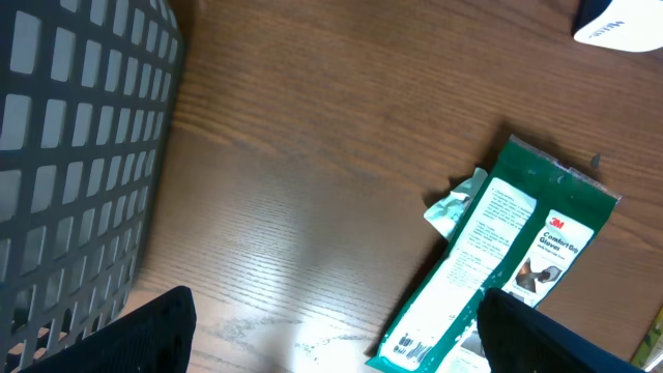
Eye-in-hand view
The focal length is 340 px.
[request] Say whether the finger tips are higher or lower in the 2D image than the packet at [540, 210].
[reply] lower
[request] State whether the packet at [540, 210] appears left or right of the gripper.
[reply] right
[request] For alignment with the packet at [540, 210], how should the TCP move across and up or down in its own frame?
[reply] right 21.0 cm; down 9.8 cm
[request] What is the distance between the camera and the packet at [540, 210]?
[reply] 33.8 cm
